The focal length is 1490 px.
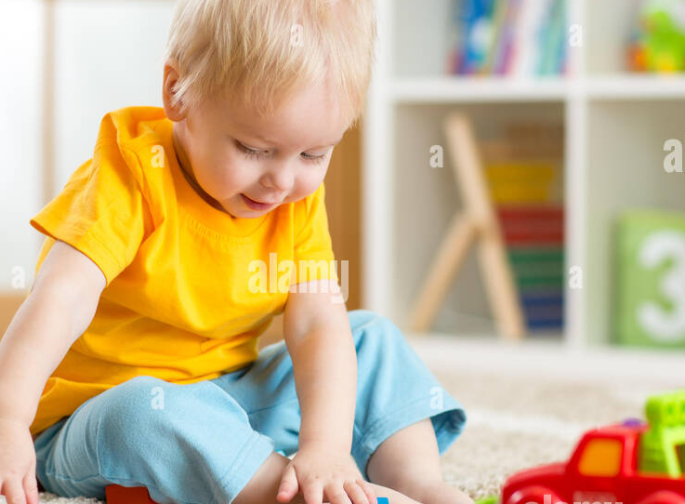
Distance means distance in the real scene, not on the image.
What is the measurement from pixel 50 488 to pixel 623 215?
1.37 meters

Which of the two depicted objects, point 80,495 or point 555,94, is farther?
point 555,94

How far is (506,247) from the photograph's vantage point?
2.61 m

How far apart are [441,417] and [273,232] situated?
21cm

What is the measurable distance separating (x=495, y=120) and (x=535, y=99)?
0.58 ft

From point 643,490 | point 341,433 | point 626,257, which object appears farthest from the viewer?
point 626,257

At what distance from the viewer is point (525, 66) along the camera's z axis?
8.40 ft

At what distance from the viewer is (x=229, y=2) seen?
1.06m

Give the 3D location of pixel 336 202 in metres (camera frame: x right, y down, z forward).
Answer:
(-0.01, -0.10, 2.96)

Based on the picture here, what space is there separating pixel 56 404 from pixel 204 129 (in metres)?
0.27

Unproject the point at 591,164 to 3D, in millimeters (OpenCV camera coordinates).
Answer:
(386, -136, 2330)

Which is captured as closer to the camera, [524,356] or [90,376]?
[90,376]

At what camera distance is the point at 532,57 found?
8.37 feet

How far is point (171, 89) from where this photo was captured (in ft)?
3.65

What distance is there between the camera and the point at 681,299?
7.59ft

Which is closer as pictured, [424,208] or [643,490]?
[643,490]

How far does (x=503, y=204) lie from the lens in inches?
103

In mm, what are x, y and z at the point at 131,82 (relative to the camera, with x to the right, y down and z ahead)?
(-415, -334, 2934)

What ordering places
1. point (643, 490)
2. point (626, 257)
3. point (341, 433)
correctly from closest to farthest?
1. point (643, 490)
2. point (341, 433)
3. point (626, 257)

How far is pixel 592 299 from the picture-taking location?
7.69ft

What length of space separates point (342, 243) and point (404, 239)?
33 cm

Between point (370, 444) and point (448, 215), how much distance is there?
5.11 ft

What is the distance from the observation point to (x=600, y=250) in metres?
2.35
